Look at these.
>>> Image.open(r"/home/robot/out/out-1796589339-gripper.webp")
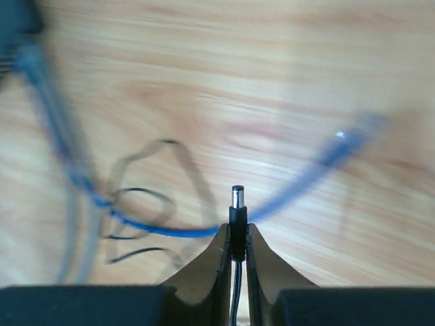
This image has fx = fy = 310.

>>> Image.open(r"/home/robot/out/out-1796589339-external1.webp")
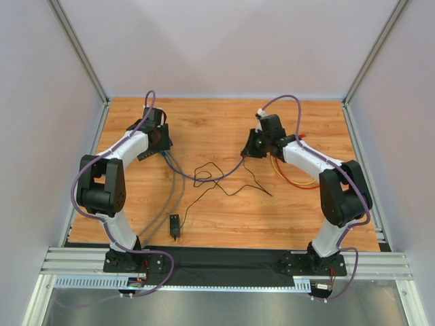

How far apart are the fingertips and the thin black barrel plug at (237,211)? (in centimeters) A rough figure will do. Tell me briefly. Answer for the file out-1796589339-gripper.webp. 2 cm, roughly.
